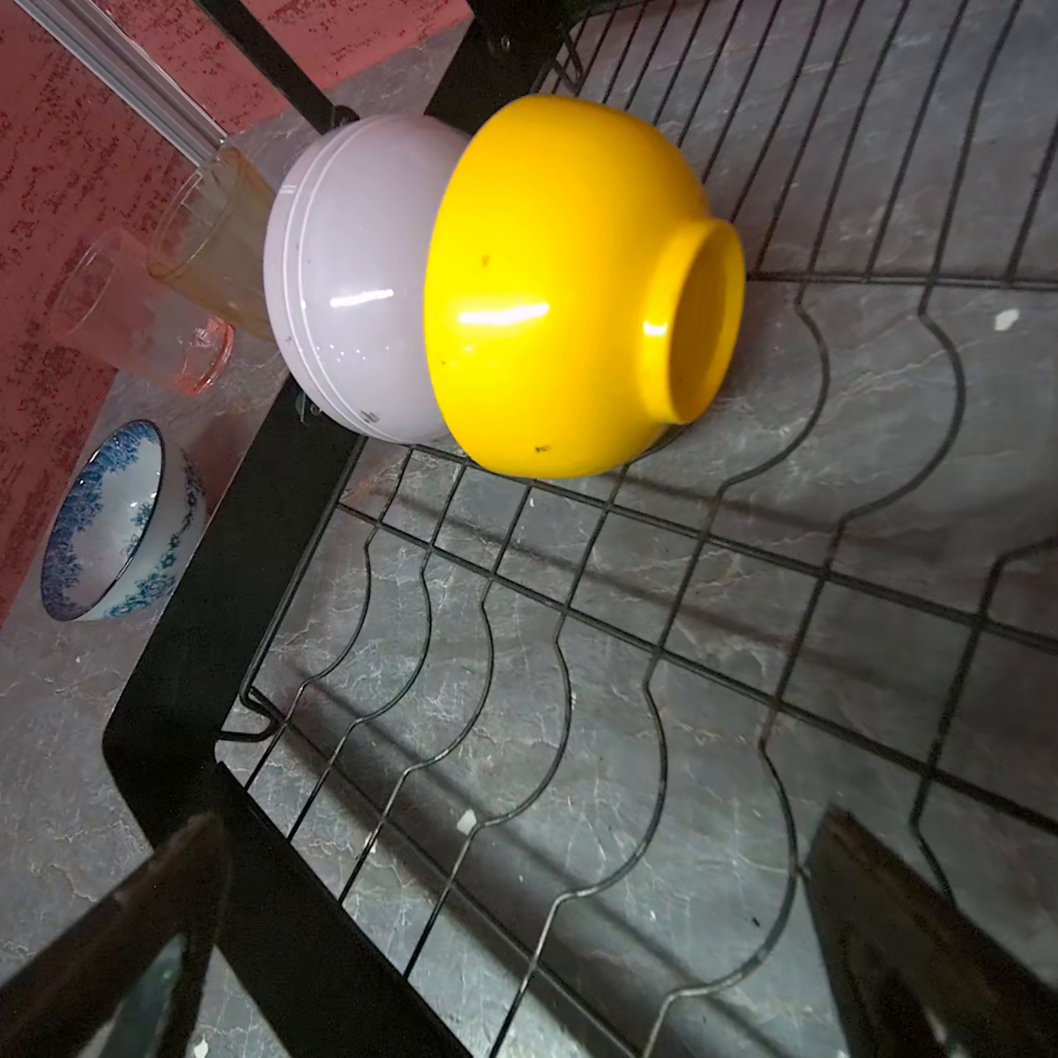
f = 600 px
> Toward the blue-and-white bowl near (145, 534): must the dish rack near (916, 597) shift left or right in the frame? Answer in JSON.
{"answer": "left"}
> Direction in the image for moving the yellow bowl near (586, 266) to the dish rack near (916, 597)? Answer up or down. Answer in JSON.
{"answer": "down"}
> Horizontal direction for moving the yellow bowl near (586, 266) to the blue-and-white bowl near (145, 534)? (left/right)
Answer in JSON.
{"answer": "left"}
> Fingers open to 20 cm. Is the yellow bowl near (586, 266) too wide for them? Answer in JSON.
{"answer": false}
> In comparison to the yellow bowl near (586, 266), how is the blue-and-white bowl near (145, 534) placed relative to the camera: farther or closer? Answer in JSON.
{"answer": "farther"}
